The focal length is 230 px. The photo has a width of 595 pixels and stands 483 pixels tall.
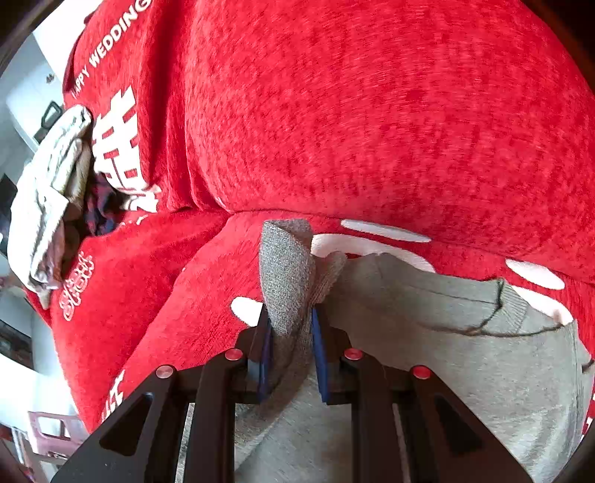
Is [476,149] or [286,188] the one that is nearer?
[476,149]

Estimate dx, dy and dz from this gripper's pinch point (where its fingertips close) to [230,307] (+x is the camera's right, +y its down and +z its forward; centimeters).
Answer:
(-6.4, 1.8, 9.5)

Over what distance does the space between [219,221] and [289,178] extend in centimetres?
22.6

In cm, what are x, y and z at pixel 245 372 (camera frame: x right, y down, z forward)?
(-1.6, 4.1, 7.1)

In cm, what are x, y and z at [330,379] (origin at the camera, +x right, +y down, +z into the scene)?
(1.3, 4.2, 6.8)

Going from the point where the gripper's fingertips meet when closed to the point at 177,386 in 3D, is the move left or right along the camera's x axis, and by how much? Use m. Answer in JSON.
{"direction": "left", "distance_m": 0.040}

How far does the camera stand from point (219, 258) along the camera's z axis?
280mm

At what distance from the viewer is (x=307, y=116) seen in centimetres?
13.9

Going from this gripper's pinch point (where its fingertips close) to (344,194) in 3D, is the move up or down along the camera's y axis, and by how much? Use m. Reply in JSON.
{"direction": "up", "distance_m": 0.086}

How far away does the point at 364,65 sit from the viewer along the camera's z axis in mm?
95

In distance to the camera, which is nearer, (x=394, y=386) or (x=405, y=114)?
(x=394, y=386)

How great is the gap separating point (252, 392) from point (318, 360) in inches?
1.14

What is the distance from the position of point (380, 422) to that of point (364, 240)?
0.198 meters

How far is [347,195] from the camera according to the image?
18.1cm

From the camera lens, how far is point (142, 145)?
0.857 feet

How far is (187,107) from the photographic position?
0.680 feet

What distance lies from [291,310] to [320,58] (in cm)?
15.3

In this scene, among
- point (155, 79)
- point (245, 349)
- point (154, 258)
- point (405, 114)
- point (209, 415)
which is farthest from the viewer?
point (154, 258)

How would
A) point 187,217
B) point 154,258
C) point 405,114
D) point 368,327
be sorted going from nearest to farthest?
point 405,114, point 368,327, point 154,258, point 187,217

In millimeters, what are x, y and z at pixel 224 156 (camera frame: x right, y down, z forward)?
(-70, -101, 217)

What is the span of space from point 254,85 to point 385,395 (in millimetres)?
200

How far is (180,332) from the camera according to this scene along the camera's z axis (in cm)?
22.4

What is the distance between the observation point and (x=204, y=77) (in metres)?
0.159

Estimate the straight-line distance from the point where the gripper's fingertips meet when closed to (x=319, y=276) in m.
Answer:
0.028

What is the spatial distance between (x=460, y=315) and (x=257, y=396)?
168mm

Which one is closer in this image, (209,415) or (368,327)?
(209,415)

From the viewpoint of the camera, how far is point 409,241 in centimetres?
21.4
